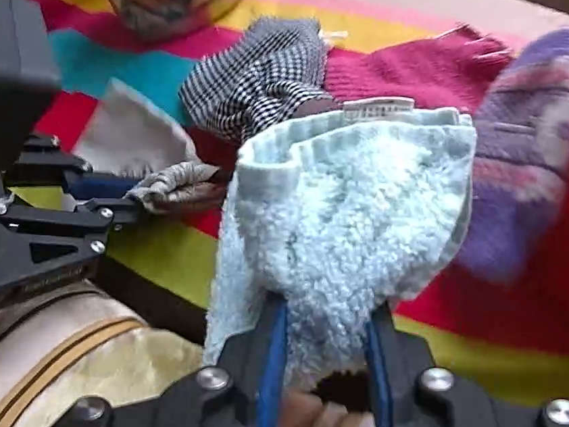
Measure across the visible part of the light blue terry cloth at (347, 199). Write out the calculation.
Actual size ≈ 8.2 cm
Opposite edges: (322, 376), (361, 102)
Size in the image = √((361 − 322)² + (376 − 102)²) = 277 px
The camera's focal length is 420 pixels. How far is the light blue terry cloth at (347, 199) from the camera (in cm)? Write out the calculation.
Distance = focal length × actual size / size in the image = 420 × 8.2 / 277 = 12.4 cm
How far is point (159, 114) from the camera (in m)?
0.263
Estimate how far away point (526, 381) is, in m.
0.175
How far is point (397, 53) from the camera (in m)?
0.291
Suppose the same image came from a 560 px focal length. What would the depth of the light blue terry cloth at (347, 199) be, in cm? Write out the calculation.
Distance = focal length × actual size / size in the image = 560 × 8.2 / 277 = 16.6 cm
